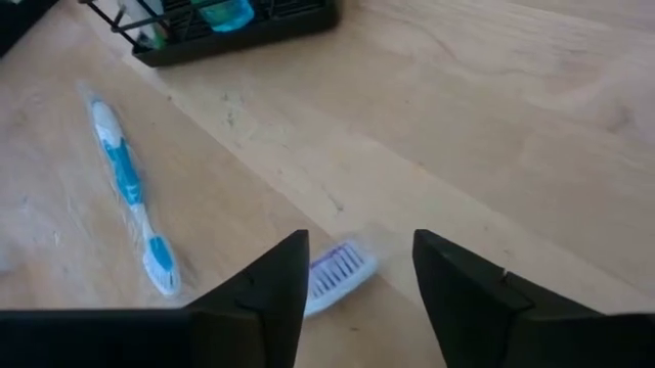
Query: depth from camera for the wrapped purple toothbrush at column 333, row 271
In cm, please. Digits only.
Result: 13.2
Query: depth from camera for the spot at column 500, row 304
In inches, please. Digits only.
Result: 2.4
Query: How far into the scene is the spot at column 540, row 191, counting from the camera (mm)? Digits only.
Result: 121
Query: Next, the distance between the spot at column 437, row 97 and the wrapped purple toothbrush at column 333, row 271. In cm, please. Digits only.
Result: 9.1
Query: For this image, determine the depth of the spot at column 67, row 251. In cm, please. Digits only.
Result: 20.2
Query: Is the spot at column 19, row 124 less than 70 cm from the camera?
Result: Yes
